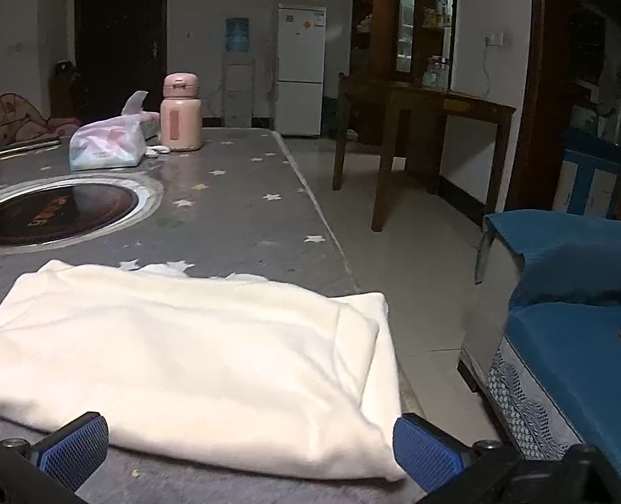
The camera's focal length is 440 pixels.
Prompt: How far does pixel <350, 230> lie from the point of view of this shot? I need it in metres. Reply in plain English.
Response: Roughly 2.34 meters.

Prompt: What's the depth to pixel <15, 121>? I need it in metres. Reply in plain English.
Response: Approximately 3.35 meters.

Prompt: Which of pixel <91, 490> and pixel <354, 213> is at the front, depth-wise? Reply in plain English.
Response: Pixel <91, 490> sits closer.

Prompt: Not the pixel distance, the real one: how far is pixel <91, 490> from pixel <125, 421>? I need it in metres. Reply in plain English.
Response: They're about 0.04 meters apart.

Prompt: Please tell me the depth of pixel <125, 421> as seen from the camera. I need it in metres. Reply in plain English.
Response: Roughly 0.19 meters from the viewpoint.

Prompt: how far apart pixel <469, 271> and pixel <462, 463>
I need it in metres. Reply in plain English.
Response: ~2.08 meters

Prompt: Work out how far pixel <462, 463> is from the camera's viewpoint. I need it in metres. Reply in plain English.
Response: It's about 0.09 meters away.

